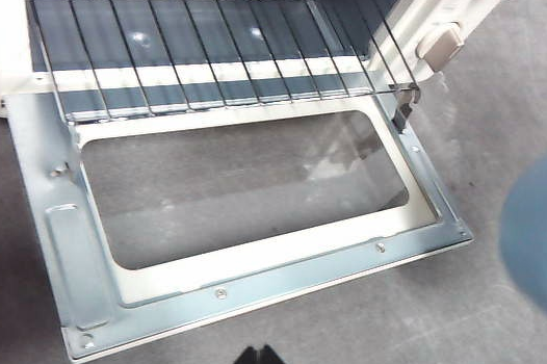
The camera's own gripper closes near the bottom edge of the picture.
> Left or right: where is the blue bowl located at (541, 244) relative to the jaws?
Confirmed: right.
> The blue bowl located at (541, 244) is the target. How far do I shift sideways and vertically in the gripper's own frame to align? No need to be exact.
It's 16 centimeters right and 3 centimeters down in the gripper's frame.
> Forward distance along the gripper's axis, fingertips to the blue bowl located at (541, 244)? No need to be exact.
16 centimeters.
